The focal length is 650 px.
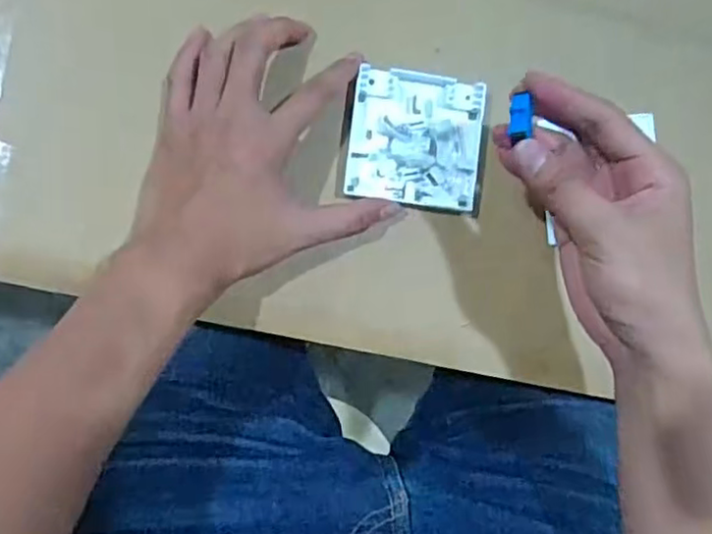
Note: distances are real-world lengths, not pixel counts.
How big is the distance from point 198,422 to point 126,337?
11.5cm

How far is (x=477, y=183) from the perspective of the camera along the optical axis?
0.433 meters

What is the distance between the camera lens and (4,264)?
0.419 m

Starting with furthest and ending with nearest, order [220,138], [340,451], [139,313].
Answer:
[340,451], [220,138], [139,313]

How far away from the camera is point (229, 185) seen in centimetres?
37.8

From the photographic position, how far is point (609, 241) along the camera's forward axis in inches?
12.52

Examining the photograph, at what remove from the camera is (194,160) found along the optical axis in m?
0.386

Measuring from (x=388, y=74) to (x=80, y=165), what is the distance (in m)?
0.211

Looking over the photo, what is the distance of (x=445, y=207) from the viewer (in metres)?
0.436

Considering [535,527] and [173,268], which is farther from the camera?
[535,527]

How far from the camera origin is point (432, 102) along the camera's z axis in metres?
0.435

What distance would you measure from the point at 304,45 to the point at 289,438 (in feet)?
0.852

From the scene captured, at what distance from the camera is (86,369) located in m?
0.326

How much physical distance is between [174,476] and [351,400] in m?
0.760

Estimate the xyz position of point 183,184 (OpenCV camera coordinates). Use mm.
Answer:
(-100, -48, 382)

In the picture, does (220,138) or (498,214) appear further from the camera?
(498,214)

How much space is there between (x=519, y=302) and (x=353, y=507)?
0.177 meters

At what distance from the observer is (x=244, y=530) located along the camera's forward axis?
1.250 feet

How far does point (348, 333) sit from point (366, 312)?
0.019 meters

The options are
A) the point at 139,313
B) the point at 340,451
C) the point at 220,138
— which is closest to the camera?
the point at 139,313

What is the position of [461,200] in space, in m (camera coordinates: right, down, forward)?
(0.071, -0.045, 0.438)

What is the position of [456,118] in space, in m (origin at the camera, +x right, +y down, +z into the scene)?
(0.068, -0.101, 0.437)

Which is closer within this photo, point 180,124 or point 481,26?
point 180,124
